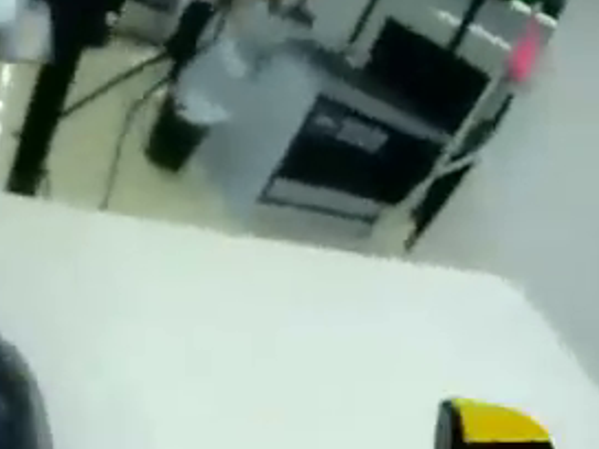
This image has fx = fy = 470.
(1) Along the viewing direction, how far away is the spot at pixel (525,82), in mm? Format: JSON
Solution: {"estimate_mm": 2208}
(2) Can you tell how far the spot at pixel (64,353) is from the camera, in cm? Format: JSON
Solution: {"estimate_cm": 21.4}
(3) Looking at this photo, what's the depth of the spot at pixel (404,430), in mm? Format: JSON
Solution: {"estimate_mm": 319}
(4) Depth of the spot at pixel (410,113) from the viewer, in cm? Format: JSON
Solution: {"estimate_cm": 222.7}
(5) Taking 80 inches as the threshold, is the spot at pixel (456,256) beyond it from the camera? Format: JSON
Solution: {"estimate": true}
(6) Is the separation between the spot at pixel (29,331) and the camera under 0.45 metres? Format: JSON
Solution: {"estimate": true}
